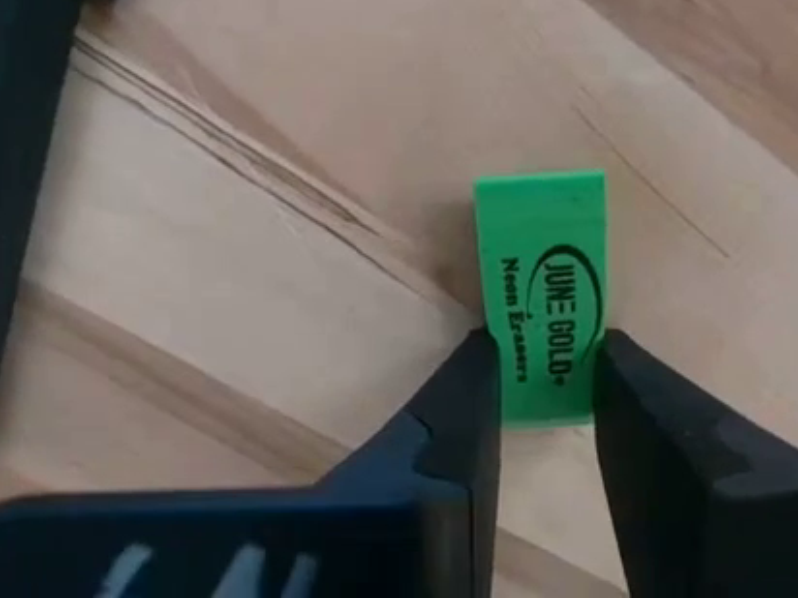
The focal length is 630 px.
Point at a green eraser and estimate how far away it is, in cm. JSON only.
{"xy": [543, 291], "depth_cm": 9.2}
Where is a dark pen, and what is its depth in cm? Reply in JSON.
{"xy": [4, 190], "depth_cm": 9.1}
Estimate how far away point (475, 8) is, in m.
0.08
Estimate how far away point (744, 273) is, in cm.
10.0
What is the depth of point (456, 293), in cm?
10.1
